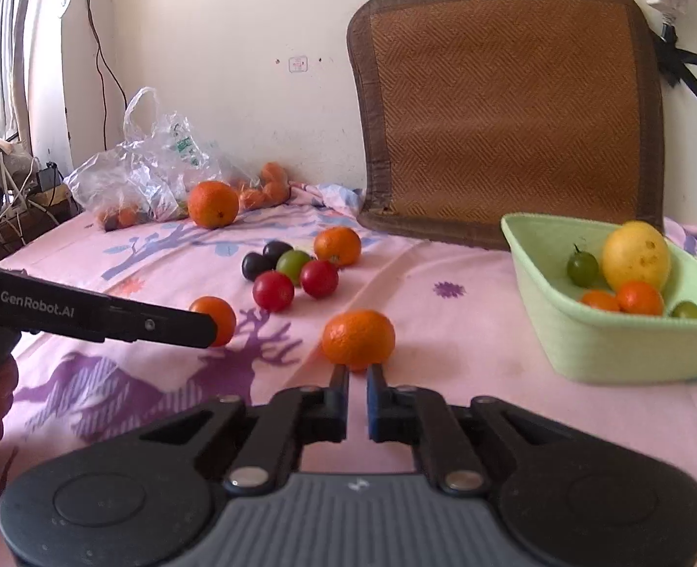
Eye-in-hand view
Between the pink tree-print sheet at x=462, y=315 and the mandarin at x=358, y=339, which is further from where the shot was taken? the pink tree-print sheet
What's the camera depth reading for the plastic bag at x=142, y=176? 50.7 centimeters
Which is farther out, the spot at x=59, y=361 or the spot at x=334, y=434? the spot at x=59, y=361
